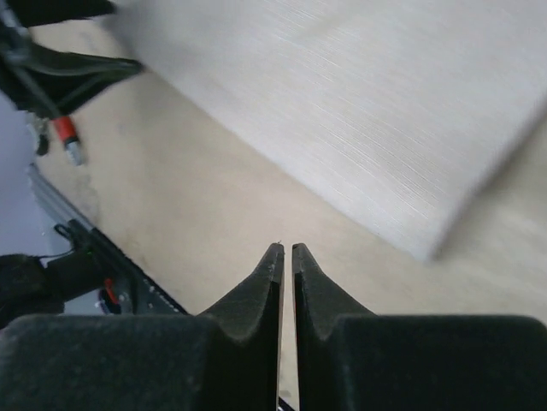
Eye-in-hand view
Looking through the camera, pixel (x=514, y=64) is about 14.3 cm away.
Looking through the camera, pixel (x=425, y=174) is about 18.1 cm away.
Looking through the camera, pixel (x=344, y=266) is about 23.7 cm away.
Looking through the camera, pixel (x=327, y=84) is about 20.6 cm away.
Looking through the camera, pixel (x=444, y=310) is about 19.6 cm away.
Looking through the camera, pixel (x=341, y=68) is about 19.7 cm away.
